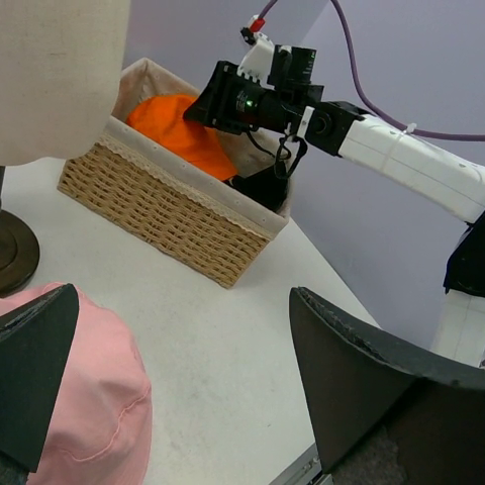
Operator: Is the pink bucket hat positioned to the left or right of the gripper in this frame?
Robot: Left
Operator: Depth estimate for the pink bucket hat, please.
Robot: 9.6 inches
